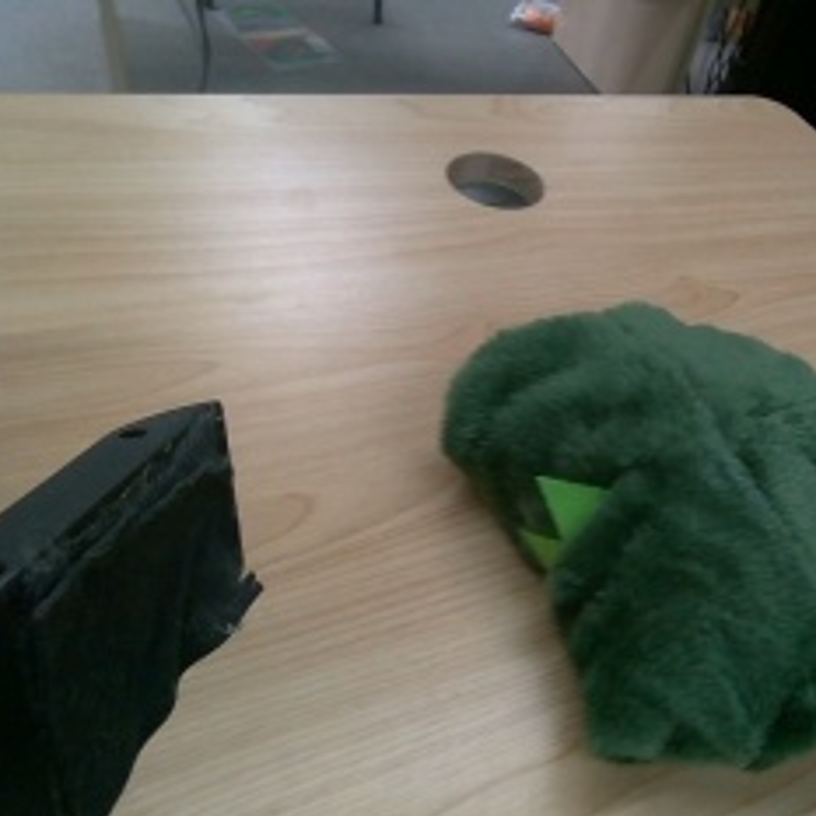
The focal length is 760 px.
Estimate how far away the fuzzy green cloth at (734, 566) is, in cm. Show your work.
Real size ≈ 13.5 cm
Edge pixels: (627, 307), (809, 747)
Size in pixels = √((809 - 627)² + (747 - 307)²) = 476 px
Distance from the camera = focal length · real size / size in pixels = 760 · 13.5 / 476 = 21.6 cm
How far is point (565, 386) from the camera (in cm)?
21.8
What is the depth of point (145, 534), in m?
0.07
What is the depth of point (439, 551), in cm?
23.2
